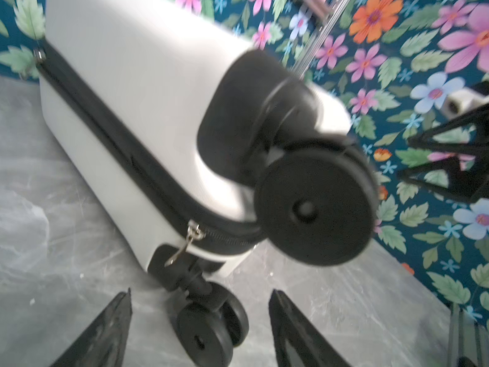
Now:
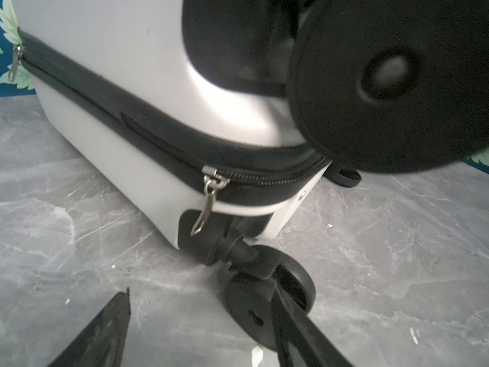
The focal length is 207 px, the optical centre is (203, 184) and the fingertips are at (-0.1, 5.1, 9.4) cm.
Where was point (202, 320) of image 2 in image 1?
[153, 338]
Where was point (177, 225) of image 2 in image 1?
[152, 253]
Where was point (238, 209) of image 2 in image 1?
[203, 253]
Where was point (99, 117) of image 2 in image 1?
[107, 145]
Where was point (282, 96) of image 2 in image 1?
[251, 187]
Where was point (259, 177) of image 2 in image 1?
[225, 237]
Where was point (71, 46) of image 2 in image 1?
[100, 85]
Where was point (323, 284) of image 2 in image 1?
[256, 323]
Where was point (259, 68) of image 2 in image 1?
[241, 169]
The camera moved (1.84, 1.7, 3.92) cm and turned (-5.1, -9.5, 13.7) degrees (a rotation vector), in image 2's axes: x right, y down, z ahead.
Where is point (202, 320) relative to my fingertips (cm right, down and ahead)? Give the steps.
In image 1: (153, 338)
Lens distortion: small, but non-square pixels can throw off triangulation
Estimated depth ~ 17.0 cm
Right of the camera ~ 0.0 cm
Down from the camera ~ 10.4 cm
From the fingertips = (right, down, depth) - fingertips = (0.0, 10.4, 17.0) - (-0.1, 5.1, 9.4) = (0.1, 5.3, 7.6) cm
Would the fingertips close on that exact spot? no
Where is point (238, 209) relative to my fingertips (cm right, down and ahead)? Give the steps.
In image 1: (203, 253)
Lens distortion: small, but non-square pixels can throw off triangulation
Estimated depth ~ 11.8 cm
Right of the camera = (x - centre x) * depth / focal length = (238 - 203) * 11.8 / 207 = 2.0 cm
Down from the camera = (y - centre y) * depth / focal length = (209 - 184) * 11.8 / 207 = 1.4 cm
From the fingertips = (right, down, depth) - fingertips = (2.0, 1.4, 11.8) - (-0.1, 5.1, 9.4) = (2.1, -3.7, 2.4) cm
Would the fingertips close on that exact spot? no
